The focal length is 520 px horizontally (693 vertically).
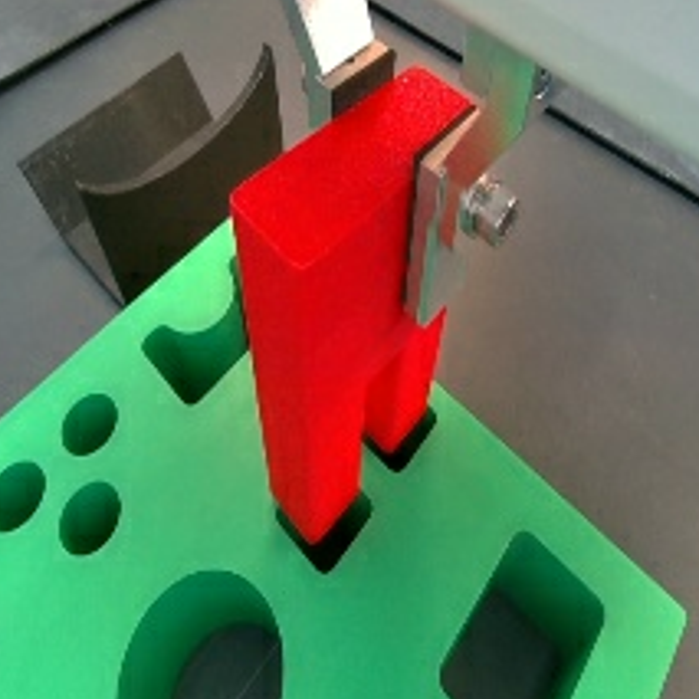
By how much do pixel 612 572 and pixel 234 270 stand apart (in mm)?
187

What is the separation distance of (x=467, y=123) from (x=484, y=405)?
169 mm

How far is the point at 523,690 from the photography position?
20.3 cm

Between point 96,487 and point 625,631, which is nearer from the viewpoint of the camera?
point 625,631

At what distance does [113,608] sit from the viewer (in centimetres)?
17.2

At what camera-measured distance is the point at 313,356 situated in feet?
0.39

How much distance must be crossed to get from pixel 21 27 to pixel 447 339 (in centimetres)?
40.6

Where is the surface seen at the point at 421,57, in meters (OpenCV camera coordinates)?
(0.059, -0.177, 0.414)

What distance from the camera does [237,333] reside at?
9.69 inches

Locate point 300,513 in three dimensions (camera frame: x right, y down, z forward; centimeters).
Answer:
(-1.6, 4.1, 17.0)

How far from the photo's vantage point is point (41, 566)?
18.0cm

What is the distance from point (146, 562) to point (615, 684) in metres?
0.16

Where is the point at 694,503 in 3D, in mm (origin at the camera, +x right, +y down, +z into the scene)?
(163, 55, 238)

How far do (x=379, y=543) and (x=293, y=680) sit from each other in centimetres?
4.4

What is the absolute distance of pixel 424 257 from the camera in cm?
12.3

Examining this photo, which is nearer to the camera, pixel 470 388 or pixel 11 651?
pixel 11 651

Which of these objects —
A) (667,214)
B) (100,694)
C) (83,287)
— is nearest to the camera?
(100,694)

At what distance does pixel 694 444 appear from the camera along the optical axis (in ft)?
0.83

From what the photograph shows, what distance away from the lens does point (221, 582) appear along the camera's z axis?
18.5 cm

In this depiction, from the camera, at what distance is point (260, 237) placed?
10.9 centimetres

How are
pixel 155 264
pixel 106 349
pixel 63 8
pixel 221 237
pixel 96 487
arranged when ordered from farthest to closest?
pixel 63 8 → pixel 155 264 → pixel 221 237 → pixel 106 349 → pixel 96 487

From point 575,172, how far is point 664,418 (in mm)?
147

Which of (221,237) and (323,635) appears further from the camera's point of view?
(221,237)
